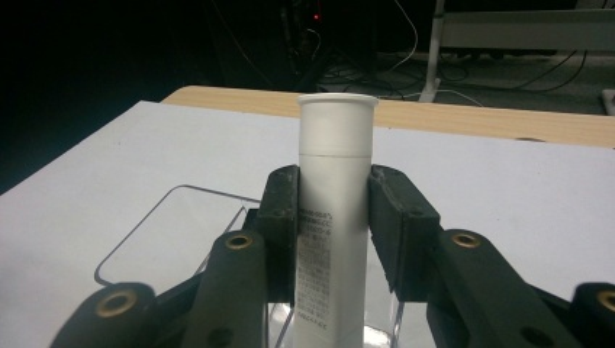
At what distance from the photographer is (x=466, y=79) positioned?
1634 millimetres

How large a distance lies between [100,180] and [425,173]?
0.359 m

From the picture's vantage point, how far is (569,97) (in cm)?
139.4

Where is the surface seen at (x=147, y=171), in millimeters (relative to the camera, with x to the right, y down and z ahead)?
(-186, -2, 365)

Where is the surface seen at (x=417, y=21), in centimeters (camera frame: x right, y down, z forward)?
(54.5, -75.6, 155.4)

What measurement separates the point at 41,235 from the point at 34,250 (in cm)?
1.9

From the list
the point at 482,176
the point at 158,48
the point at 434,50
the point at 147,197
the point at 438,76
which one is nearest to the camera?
the point at 482,176

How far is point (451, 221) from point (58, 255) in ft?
1.138

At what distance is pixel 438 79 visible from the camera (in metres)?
1.608

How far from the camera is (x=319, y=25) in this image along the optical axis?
5.930 feet

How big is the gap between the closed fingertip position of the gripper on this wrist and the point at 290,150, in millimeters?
251

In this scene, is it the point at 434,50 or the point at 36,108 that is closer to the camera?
the point at 36,108

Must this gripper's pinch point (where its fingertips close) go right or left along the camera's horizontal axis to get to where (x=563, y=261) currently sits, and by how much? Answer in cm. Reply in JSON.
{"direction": "right", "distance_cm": 16.8}

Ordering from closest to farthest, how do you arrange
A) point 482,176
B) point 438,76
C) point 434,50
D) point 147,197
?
point 482,176 < point 147,197 < point 434,50 < point 438,76

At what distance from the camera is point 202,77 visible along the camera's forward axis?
1.404m

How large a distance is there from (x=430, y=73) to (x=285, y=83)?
688mm

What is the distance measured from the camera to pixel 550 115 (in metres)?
0.370

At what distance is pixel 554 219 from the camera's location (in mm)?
240

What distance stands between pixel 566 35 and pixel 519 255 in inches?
55.70

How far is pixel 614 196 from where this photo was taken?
0.249 meters

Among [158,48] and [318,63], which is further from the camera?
[318,63]

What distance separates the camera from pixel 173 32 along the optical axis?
4.049ft

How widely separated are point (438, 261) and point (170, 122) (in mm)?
449

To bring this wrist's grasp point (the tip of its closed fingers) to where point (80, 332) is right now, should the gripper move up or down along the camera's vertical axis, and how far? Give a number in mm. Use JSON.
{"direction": "down", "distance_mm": 19}

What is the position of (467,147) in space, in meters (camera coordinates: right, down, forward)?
(0.161, -0.026, 0.314)

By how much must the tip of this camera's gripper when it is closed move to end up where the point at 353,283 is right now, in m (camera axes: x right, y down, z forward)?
(0.005, 0.026, -0.019)

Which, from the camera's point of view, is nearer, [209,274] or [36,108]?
[209,274]
